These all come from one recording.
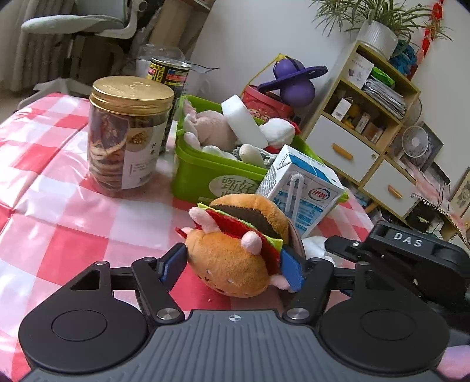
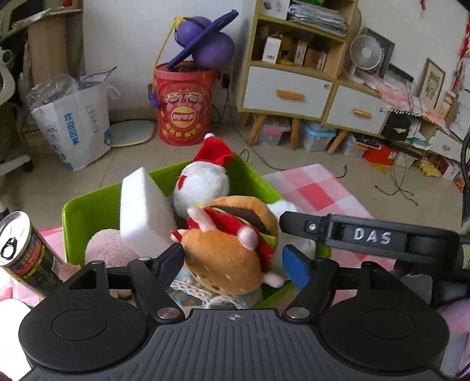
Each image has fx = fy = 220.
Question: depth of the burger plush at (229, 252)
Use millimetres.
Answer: That's 134 mm.

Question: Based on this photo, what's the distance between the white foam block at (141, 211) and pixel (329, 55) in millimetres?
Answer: ~978 mm

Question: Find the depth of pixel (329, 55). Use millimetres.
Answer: It's about 740 mm away.

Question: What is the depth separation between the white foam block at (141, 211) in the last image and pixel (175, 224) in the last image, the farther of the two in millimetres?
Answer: It's 47 mm farther away.

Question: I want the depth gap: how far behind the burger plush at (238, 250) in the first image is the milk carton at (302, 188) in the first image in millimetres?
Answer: It's 56 mm farther away.

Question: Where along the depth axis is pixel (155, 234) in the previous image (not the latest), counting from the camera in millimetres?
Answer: It's roughly 193 mm from the lens.

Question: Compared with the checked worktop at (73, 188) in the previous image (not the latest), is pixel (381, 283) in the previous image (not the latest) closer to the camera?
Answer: Yes.

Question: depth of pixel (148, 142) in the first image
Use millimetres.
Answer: The camera is 185 mm from pixel (148, 142) in the first image.

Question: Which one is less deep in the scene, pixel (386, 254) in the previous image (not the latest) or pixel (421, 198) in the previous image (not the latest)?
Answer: Pixel (386, 254) in the previous image (not the latest) is nearer.

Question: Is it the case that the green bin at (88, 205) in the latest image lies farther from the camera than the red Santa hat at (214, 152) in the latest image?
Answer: No.

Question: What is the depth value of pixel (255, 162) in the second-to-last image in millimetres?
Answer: It's about 234 mm away.

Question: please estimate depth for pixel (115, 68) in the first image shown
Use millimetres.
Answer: The camera is 985 mm from pixel (115, 68) in the first image shown.

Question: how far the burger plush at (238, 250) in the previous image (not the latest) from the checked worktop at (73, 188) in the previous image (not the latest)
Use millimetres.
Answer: Just about 185 mm.

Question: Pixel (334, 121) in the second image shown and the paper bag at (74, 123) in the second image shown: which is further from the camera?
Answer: Farther: pixel (334, 121) in the second image shown

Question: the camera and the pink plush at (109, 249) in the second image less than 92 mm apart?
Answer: No.

